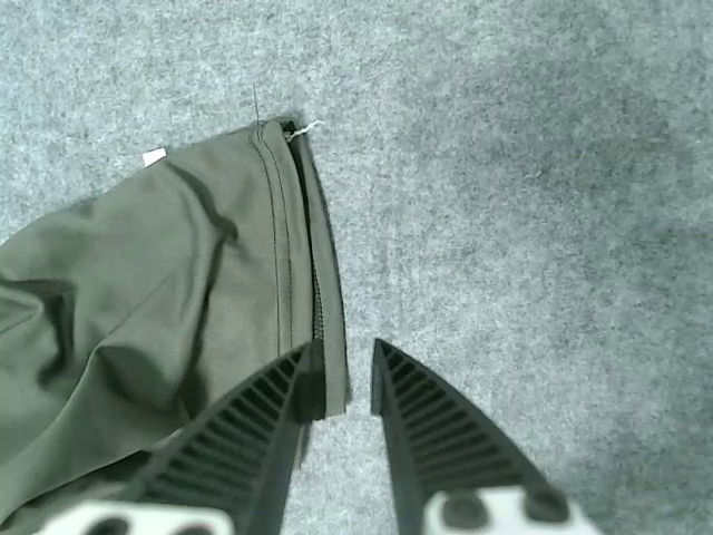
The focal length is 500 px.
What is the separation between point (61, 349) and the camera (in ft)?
0.85

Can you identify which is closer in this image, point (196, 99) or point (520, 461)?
point (520, 461)

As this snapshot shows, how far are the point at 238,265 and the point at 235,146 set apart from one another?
63 mm

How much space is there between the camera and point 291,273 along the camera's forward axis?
0.869 ft

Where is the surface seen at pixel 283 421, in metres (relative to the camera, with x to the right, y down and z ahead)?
(-0.014, 0.031, 0.102)

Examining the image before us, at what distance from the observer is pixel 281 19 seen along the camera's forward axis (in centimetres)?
26.0

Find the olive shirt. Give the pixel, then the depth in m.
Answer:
(146, 302), 0.265 m

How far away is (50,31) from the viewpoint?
11.09 inches

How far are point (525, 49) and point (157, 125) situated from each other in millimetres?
194

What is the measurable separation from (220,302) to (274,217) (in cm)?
5.3

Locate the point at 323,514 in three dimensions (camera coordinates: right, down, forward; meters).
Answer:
(-0.017, 0.135, 0.276)

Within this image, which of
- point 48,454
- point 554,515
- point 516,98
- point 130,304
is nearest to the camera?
point 554,515

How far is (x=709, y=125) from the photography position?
0.23m

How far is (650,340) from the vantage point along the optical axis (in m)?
0.24

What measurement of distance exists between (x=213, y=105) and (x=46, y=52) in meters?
0.10

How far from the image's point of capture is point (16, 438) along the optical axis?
22.5cm

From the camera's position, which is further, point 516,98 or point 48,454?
point 516,98

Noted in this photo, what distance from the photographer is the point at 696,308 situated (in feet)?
0.79
